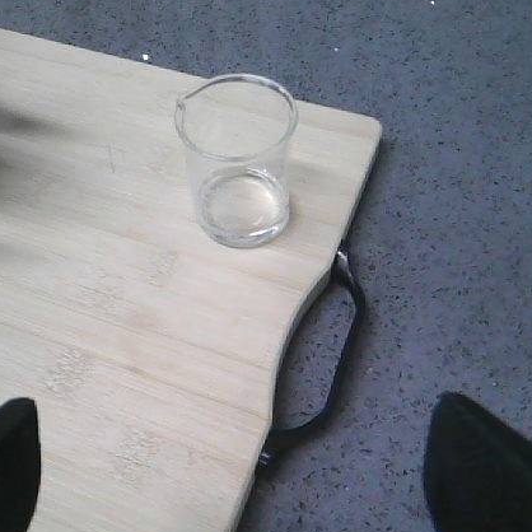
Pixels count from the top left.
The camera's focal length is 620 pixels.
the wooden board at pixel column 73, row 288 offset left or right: left 3 inches
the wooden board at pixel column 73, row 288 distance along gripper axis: 6 inches
